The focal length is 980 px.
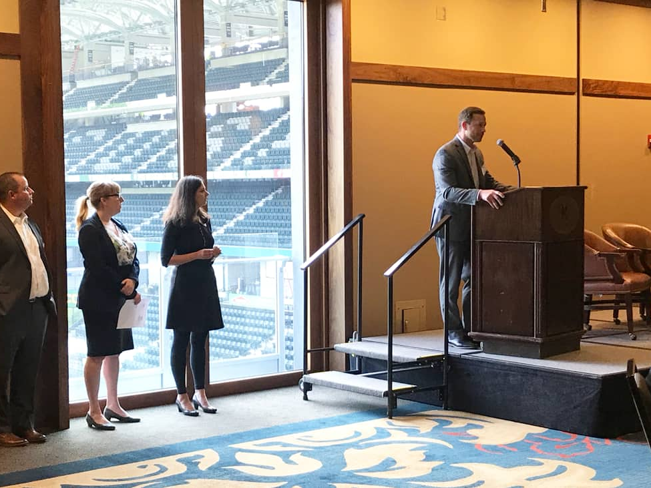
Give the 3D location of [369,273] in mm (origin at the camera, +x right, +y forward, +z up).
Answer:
(307, 6818, -204)

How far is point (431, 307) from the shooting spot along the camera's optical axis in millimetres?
7168

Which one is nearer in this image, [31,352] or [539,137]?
[31,352]

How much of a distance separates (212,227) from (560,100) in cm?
326

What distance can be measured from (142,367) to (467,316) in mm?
2015

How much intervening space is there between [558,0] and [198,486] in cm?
534

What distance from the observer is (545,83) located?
7.80 m

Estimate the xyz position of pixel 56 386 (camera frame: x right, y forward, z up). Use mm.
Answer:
(-1493, 5492, -789)

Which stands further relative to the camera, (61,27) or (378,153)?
(378,153)

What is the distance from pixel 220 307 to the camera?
6.03 metres

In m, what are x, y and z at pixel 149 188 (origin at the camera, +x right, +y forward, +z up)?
(-1.08, 6.10, 0.34)

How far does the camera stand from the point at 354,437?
5127 mm

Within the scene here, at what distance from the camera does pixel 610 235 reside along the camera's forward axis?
6.94 m

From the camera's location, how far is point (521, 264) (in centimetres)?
548

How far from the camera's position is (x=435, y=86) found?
714cm

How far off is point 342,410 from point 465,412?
73cm

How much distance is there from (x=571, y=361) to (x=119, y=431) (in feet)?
8.25

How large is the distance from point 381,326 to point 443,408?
1.19 meters

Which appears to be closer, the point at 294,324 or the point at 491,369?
the point at 491,369

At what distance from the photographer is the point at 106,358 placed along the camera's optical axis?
5.54m

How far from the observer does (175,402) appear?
20.1ft
